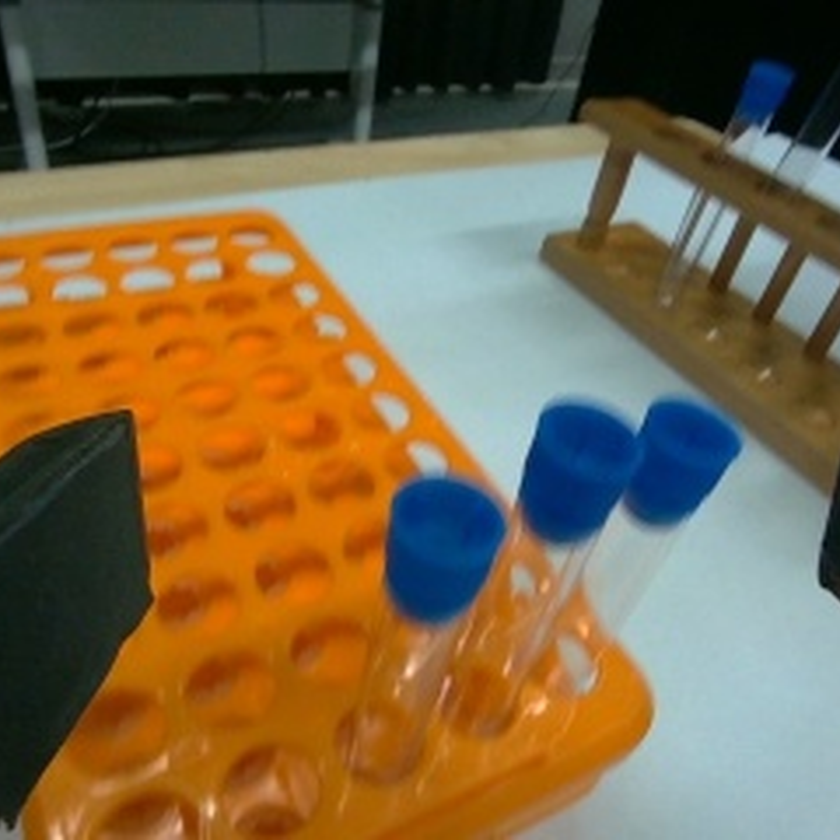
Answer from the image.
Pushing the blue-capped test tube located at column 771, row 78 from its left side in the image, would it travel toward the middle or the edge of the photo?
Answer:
the edge
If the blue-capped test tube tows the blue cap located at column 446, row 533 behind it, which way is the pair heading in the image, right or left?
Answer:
right
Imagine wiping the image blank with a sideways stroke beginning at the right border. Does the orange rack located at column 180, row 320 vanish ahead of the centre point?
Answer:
no
